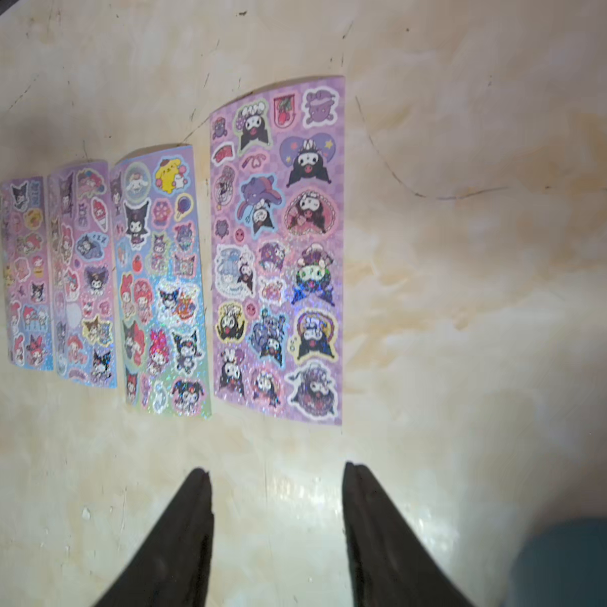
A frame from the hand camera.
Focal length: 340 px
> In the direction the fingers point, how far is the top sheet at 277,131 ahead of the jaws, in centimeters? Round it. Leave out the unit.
14
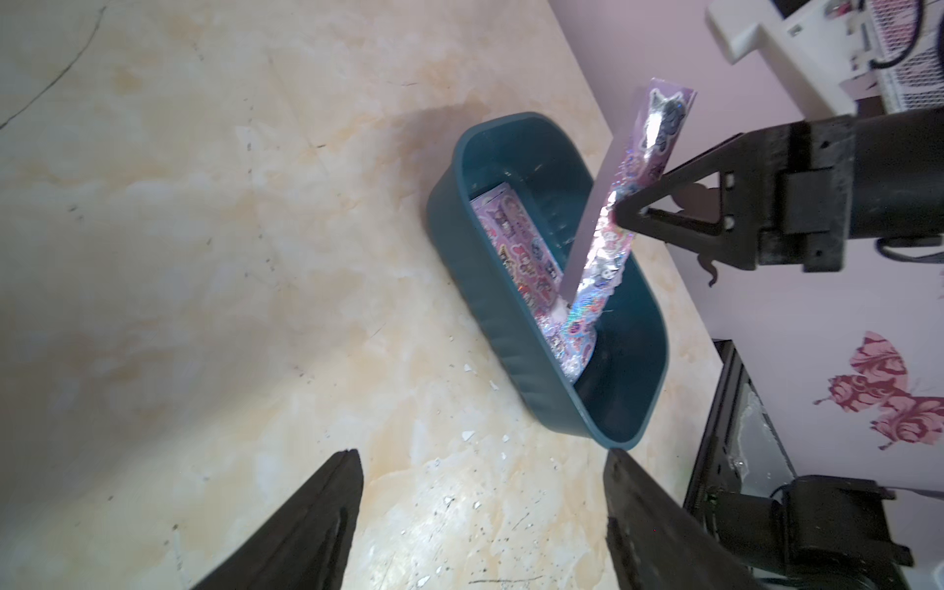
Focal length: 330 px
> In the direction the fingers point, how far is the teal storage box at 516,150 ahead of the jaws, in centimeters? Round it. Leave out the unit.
27
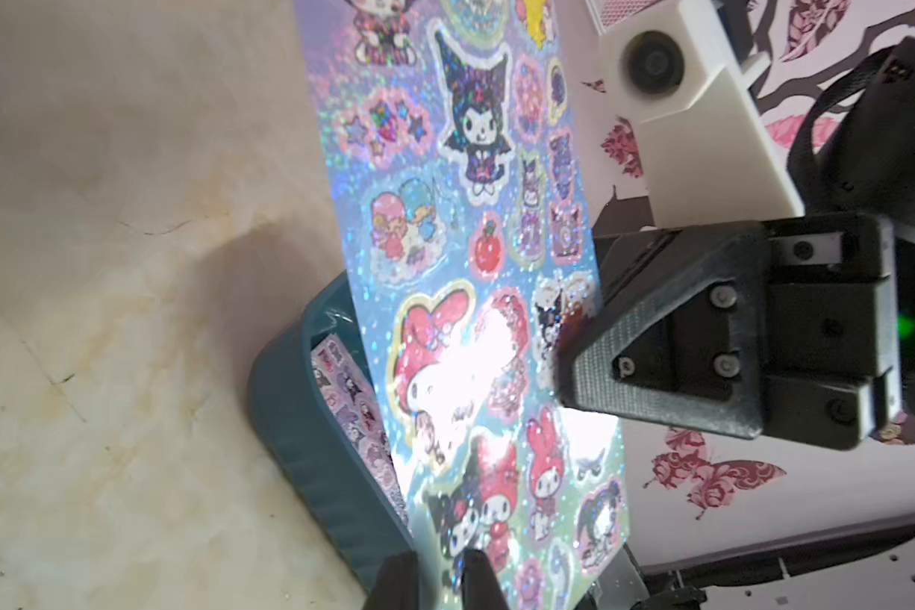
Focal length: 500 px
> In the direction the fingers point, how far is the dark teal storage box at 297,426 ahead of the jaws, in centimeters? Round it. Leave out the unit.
16
